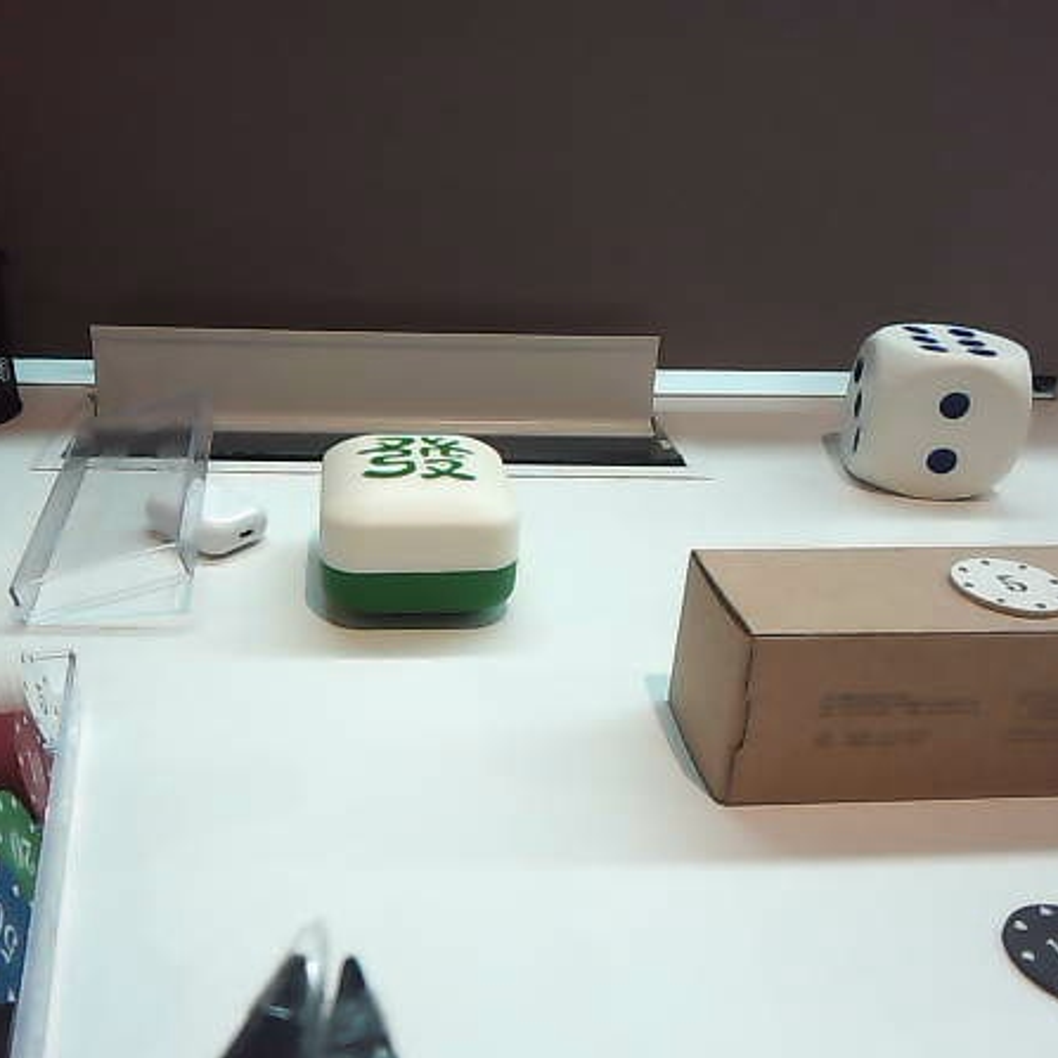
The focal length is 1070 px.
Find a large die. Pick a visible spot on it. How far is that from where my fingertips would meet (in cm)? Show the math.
Where the fingertips would meet: pixel (317, 1001), depth ≈ 9.5 cm
Large die: pixel (940, 391), depth ≈ 58.5 cm
Forward = object depth - fingertip depth = 58.5 - 9.5 = 49.0 cm
Right of the fingertips ≈ 29.0 cm
Down from the fingertips ≈ -13.5 cm
Distance = sqrt(forward^2 + right^2 + down^2) = sqrt(49.0^2 + 29.0^2 + (-13.5)^2) = 58.5 cm
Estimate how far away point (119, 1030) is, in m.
0.28
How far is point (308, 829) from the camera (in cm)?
35.3
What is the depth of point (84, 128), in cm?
66.8
